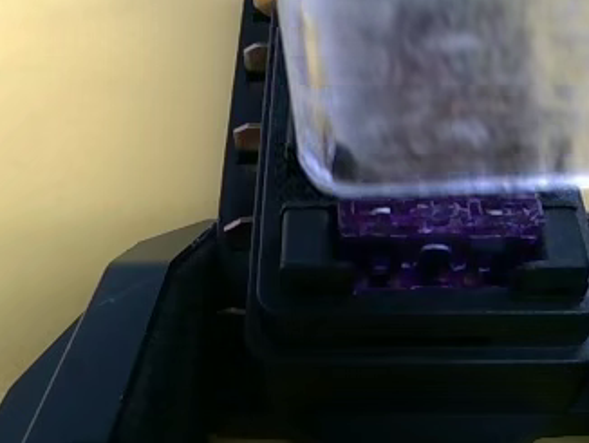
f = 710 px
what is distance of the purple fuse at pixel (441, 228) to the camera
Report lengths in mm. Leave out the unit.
70

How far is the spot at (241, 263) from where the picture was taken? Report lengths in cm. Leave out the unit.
8.8

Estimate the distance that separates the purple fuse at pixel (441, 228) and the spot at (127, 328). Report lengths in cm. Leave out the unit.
3.2

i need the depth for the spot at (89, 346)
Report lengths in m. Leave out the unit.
0.068

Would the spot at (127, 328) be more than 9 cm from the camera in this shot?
No.

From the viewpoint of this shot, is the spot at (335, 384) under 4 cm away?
No.

